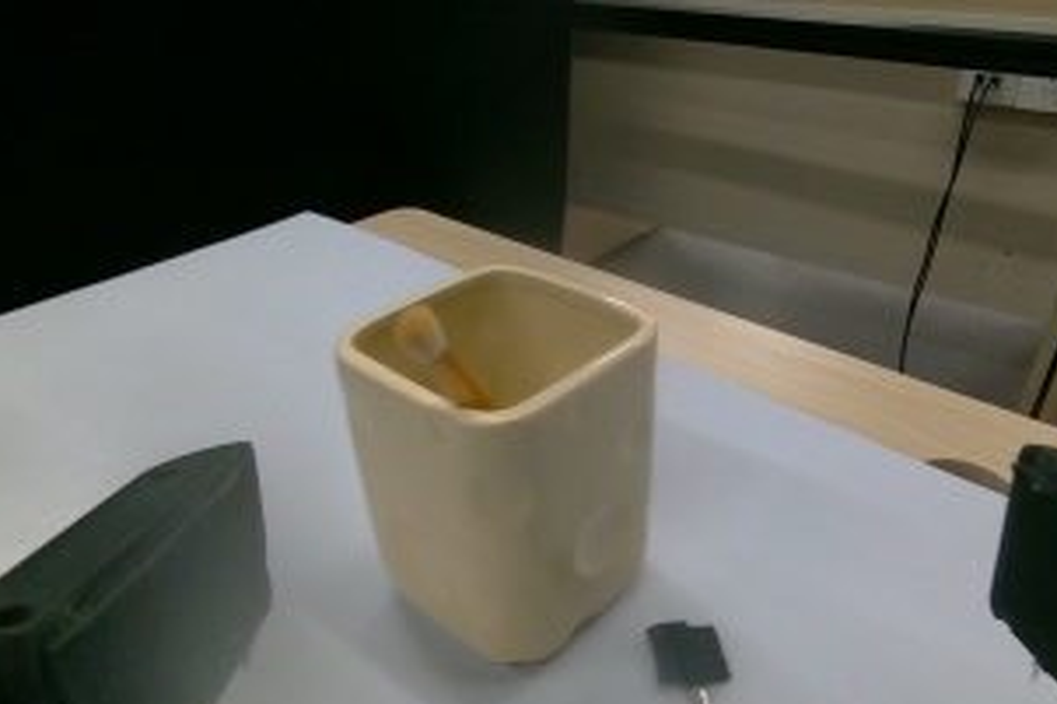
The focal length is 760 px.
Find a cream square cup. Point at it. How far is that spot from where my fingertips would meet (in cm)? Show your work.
Where the fingertips would meet: at (618, 476), depth ≈ 11.2 cm
Cream square cup: at (505, 485), depth ≈ 21.4 cm
Forward = object depth - fingertip depth = 21.4 - 11.2 = 10.2 cm
Right of the fingertips ≈ -2.3 cm
Down from the fingertips ≈ 1.0 cm
Straight-line distance = √(forward² + right² + down²) = √(10.2² + (-2.3)² + 1.0²) = 10.5 cm
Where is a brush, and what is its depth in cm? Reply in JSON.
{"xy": [418, 323], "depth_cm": 17.9}
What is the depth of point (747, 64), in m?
1.384
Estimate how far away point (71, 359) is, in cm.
45.8
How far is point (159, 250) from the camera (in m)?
1.024
